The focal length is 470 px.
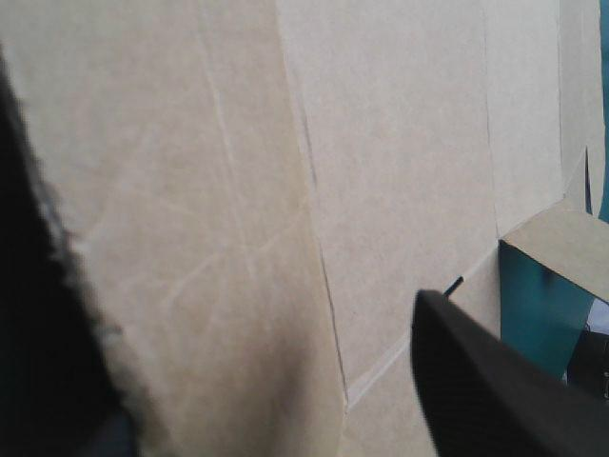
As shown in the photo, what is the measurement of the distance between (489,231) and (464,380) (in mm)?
225

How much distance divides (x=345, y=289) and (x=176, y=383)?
107 millimetres

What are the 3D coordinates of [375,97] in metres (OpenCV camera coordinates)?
(0.030, -0.043, 0.189)

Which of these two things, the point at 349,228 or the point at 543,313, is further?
the point at 543,313

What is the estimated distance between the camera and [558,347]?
0.451m

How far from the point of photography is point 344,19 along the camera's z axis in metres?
0.170

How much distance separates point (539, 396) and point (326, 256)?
0.343 feet

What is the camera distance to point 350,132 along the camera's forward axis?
0.178 meters

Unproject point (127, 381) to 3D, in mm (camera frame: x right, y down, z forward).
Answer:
(-28, 29, 78)

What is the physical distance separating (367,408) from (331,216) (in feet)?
0.290

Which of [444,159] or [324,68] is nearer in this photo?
[324,68]

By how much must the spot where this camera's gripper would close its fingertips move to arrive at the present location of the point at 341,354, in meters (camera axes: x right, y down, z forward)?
(0.014, 0.026, 0.063)

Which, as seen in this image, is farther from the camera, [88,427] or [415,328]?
[415,328]

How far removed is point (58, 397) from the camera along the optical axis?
0.242ft

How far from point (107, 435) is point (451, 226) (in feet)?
0.708

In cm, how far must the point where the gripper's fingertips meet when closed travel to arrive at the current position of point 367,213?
8.0

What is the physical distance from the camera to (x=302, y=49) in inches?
6.08

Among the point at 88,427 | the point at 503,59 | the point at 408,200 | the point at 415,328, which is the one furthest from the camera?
the point at 503,59

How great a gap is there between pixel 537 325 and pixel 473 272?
0.520ft

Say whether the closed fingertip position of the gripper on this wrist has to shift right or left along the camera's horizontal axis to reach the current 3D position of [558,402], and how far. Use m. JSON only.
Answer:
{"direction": "right", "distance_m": 0.036}

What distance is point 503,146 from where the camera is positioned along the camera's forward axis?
302 millimetres

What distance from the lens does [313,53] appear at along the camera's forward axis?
159mm

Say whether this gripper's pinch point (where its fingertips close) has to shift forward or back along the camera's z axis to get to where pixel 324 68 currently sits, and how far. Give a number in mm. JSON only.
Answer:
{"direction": "forward", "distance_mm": 43}

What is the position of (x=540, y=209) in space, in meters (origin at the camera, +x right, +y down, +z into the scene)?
(0.188, 0.004, 0.373)

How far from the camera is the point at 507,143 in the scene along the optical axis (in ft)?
1.006

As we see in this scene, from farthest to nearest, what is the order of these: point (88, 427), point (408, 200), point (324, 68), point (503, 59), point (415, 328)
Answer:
point (503, 59) → point (408, 200) → point (324, 68) → point (415, 328) → point (88, 427)

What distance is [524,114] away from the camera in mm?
329
